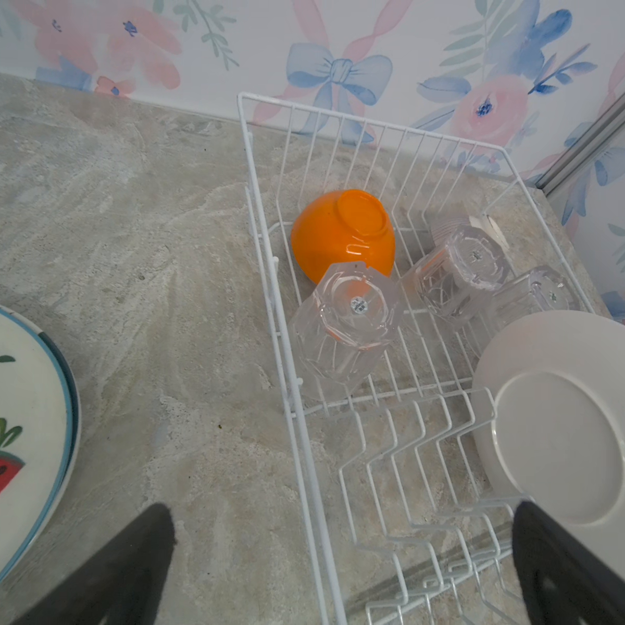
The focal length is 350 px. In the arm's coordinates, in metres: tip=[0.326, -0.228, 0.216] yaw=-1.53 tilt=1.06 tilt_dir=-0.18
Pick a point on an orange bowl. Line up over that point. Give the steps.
Orange bowl: at (342, 230)
Going straight down, the gripper lands at: (238, 543)
Offset right in the image ≈ 0.051 m
Offset up in the image ≈ 0.236 m
Image right, in the arm's axes = (cos(yaw), sin(yaw)) = (cos(-1.53), sin(-1.53)) = (0.041, -0.999)
Image up, in the arm's axes = (-sin(yaw), cos(yaw)) = (0.999, 0.041)
Move = offset right · image right + offset up · image up = 0.051 · (0.041, -0.999) + 0.236 · (0.999, 0.041) = (0.238, -0.041) m
Target = tip + move = (0.326, -0.228) + (0.238, -0.041) = (0.564, -0.269) m
Distance to move = √(0.238² + (-0.041)²) = 0.242 m
Lined up already (within 0.02 m)? 0.242 ≥ 0.02, so no
